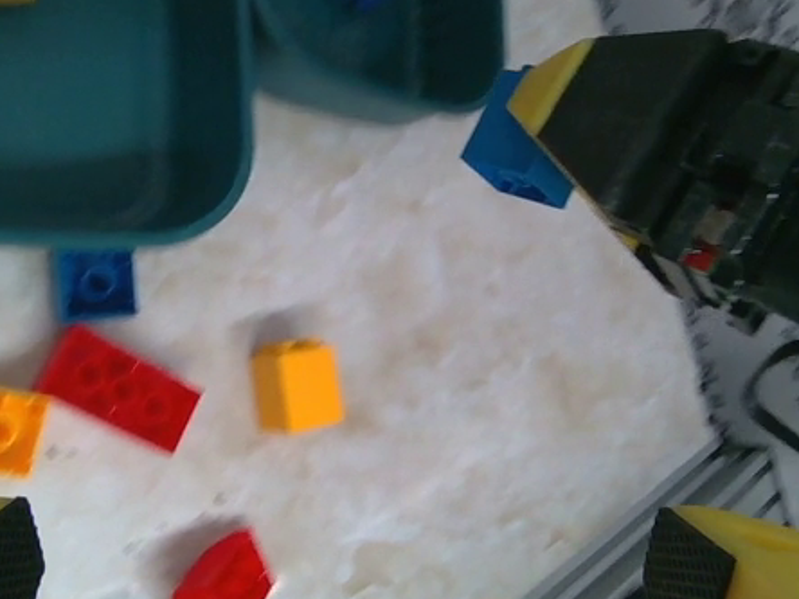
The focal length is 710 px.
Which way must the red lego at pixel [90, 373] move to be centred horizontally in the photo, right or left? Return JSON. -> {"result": "right"}
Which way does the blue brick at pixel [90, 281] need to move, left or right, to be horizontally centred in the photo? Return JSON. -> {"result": "right"}
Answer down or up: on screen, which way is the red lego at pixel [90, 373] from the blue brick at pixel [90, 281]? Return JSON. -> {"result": "down"}
